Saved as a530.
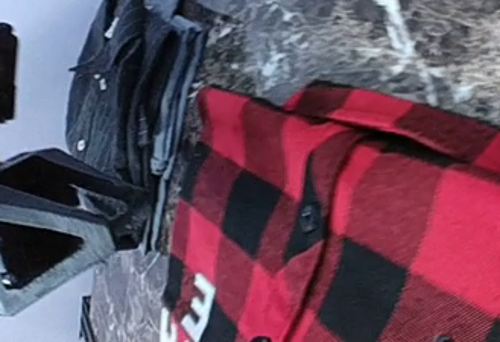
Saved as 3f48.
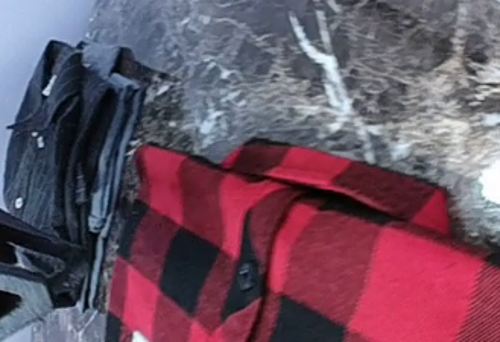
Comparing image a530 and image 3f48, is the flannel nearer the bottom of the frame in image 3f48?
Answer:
yes
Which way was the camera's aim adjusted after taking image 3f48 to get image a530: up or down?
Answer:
down
